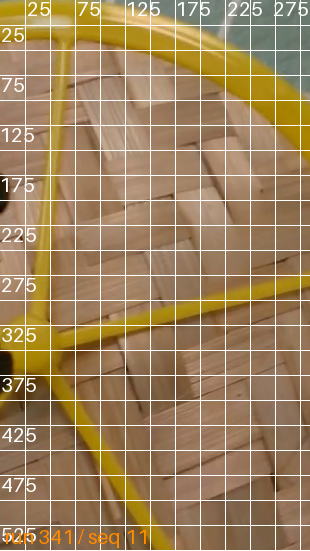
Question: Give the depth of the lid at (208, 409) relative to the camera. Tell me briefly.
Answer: About 8.0 inches from the camera.

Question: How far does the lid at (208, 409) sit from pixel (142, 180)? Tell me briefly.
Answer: I get 2.6 inches.

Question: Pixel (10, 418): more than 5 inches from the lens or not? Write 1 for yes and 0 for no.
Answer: 1

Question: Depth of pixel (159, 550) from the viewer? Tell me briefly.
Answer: It's roughly 7.8 inches from the lens.

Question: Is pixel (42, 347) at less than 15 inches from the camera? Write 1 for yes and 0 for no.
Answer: 1

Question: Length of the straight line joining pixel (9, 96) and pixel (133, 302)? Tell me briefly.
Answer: It comes to 2.8 inches.

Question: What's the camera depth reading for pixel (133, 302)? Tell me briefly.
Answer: Looks like 8.1 inches.

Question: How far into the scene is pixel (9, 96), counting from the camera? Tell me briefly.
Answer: 8.6 inches or so.

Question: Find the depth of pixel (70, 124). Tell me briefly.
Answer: Roughly 8.5 inches from the viewpoint.

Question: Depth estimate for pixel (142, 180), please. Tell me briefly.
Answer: Approximately 8.4 inches.

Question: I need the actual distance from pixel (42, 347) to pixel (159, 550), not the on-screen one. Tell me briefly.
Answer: I get 2.4 inches.

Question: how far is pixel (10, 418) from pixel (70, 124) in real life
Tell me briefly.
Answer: Estimated: 3.4 inches.

